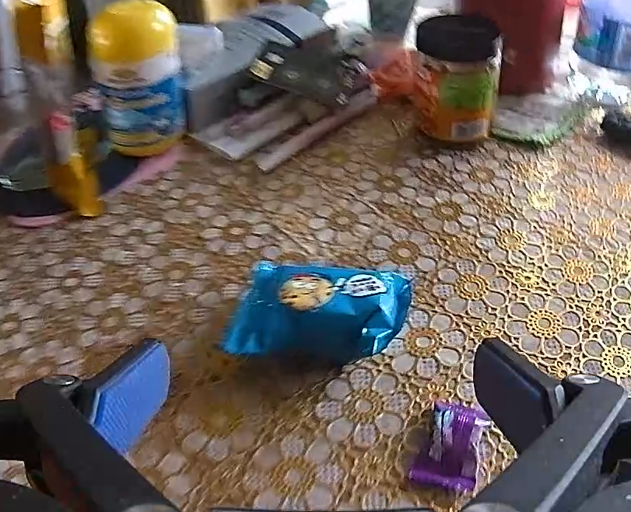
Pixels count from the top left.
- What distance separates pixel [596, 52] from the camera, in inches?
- 16.7 inches.
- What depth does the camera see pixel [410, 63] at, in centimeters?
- 46.5 centimeters.
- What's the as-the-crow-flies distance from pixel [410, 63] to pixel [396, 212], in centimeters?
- 17.1 centimeters.
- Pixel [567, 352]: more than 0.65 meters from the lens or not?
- No.
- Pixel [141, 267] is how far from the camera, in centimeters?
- 33.5 centimeters.
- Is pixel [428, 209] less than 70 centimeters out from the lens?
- Yes.
